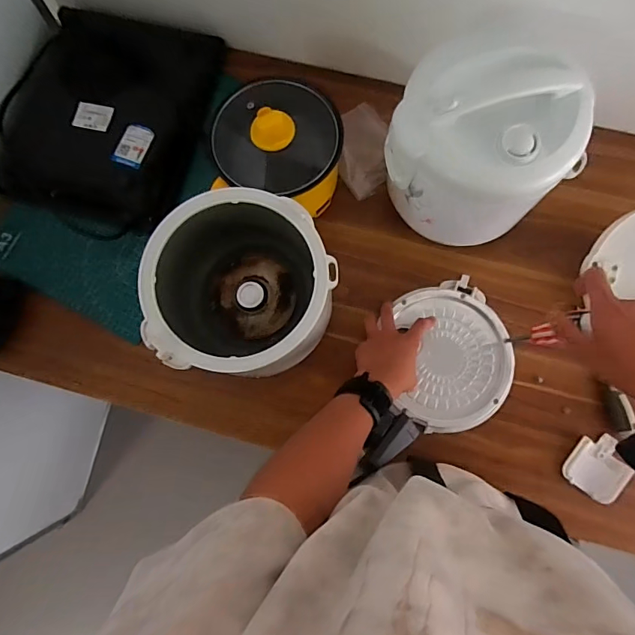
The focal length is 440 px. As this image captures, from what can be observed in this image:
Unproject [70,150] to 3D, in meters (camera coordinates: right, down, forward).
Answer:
(-0.376, -0.255, 0.675)

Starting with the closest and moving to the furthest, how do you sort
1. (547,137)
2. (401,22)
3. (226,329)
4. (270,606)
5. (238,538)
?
1. (270,606)
2. (238,538)
3. (547,137)
4. (226,329)
5. (401,22)

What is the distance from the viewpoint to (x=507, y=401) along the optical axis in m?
0.628

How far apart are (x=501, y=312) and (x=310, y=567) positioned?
487 millimetres

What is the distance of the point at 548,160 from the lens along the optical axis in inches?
17.96

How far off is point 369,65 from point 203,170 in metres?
0.318

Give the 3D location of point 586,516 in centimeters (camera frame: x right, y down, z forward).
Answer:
(34.9, 25.7, 57.9)

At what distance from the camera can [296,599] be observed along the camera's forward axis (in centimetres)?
26.8

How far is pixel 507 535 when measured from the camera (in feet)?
1.064

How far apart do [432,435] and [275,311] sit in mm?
276

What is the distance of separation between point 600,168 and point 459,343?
0.375 metres

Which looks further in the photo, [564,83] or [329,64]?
[329,64]

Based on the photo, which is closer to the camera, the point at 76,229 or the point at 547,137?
the point at 547,137

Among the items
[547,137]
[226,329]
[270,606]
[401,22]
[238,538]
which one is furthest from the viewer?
[401,22]

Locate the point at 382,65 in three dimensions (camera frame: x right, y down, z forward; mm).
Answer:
(106, -410, 706)

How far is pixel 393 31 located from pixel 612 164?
15.91 inches

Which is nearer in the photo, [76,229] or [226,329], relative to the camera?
[226,329]

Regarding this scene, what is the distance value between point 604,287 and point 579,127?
0.590 ft

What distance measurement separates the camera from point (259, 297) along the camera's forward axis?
57.7 centimetres

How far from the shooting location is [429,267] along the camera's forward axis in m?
0.677

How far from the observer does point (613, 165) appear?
26.94 inches

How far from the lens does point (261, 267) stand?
589 mm

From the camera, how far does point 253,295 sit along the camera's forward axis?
1.894ft
